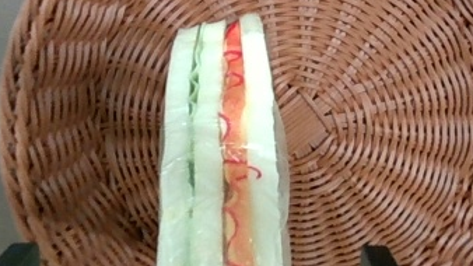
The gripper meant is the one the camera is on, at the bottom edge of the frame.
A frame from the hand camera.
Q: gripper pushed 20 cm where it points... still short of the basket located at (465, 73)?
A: no
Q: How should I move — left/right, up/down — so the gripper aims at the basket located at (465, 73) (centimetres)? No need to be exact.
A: 14 to the right, 3 up
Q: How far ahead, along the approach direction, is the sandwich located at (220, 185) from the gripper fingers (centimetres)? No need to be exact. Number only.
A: 6
